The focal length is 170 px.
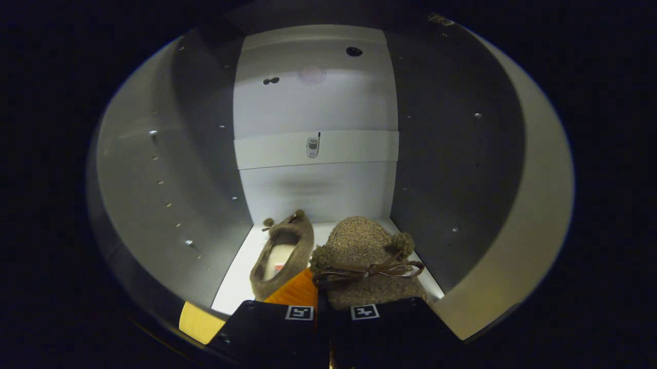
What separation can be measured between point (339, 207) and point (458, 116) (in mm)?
317

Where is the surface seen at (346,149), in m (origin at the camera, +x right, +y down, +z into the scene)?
(0.026, -0.096, 0.331)

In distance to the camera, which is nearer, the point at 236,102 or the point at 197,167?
the point at 197,167

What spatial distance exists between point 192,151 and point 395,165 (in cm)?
38.5

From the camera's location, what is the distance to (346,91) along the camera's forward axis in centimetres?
28.0

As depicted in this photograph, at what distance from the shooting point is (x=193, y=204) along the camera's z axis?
17.6 centimetres

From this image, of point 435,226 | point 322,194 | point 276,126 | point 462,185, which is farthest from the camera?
point 322,194

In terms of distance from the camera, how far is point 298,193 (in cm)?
36.3

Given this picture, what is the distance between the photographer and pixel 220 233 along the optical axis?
0.236 meters

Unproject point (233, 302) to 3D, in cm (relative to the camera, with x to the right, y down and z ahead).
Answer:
(-14.7, 18.8, 16.0)

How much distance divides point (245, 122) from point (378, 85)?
28.8 centimetres

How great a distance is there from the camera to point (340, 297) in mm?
84

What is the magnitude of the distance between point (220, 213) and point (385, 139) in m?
0.362

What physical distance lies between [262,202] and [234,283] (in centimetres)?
21.8

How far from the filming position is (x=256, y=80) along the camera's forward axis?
0.810 feet

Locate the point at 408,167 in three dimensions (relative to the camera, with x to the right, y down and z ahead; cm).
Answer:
(14.8, -5.3, 30.7)

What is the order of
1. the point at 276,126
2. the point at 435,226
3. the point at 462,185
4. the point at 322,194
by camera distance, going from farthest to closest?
the point at 322,194
the point at 276,126
the point at 435,226
the point at 462,185

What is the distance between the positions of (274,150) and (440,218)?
0.333m

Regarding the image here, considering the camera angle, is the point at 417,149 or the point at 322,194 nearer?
the point at 417,149

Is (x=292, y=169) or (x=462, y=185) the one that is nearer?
(x=462, y=185)

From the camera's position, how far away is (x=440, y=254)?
21.2 centimetres

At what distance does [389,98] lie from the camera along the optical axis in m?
0.290

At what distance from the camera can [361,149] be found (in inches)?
13.13
